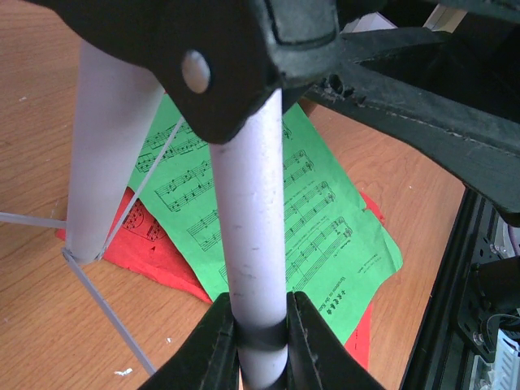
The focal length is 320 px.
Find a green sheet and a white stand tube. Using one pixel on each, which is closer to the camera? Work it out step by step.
Green sheet: pixel (342, 253), depth: about 34.3 cm
White stand tube: pixel (248, 168), depth: about 5.3 cm
Comparison: 5.3 < 34.3
Answer: white stand tube
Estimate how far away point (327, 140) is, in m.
0.422
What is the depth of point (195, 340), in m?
0.064
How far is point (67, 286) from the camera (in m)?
0.211
